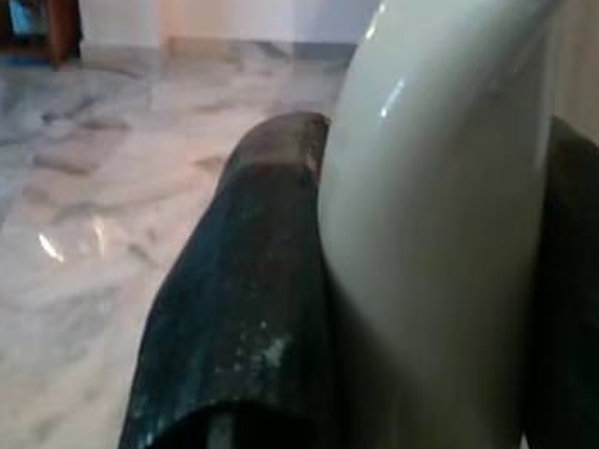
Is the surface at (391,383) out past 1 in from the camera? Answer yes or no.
Yes
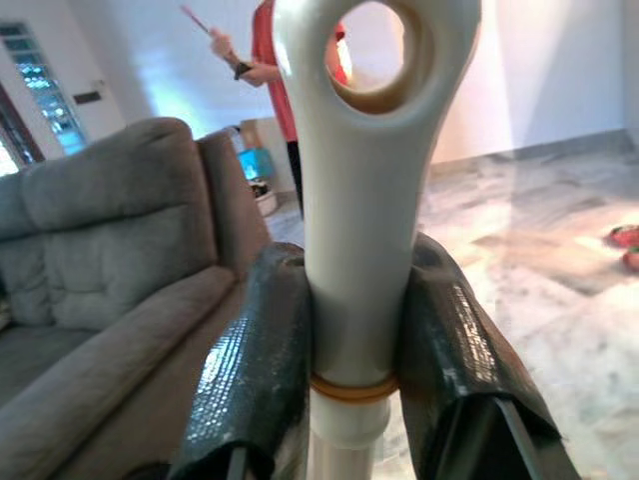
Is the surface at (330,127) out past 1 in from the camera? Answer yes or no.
Yes
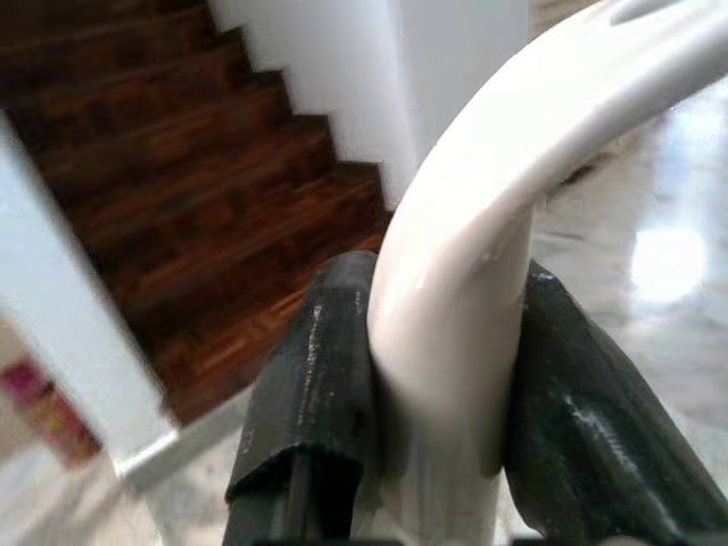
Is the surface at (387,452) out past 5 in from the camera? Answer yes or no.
No
